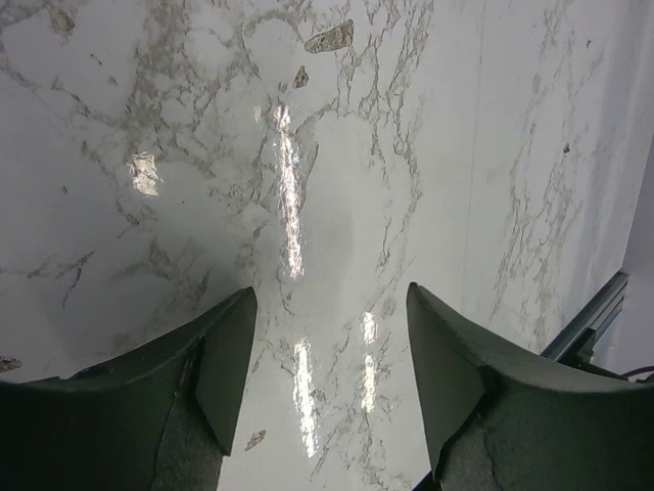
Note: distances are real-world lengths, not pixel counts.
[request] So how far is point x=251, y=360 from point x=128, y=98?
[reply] roughly 10.4 cm
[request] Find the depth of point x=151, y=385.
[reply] roughly 6.7 cm
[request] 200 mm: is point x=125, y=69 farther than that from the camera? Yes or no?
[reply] no
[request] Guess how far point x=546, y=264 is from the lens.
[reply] roughly 38.5 cm
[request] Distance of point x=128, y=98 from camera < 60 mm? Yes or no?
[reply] no
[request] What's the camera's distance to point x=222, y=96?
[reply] roughly 12.8 cm
